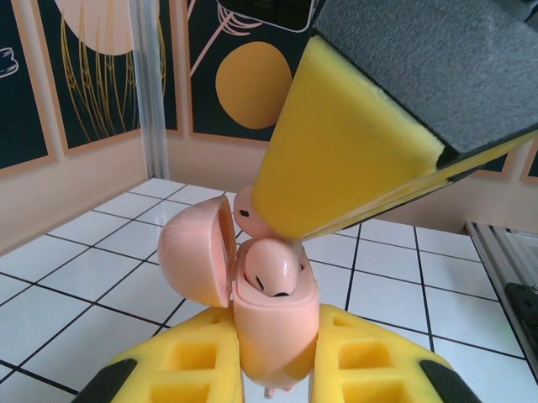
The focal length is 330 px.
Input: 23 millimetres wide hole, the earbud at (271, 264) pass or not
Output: Yes
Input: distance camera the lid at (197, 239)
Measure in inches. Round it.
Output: Roughly 3 inches
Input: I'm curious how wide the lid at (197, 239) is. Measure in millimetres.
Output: Roughly 20 millimetres
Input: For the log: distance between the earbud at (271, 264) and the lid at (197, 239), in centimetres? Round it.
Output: Roughly 2 centimetres
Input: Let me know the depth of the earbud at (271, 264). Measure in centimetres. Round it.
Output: Roughly 8 centimetres
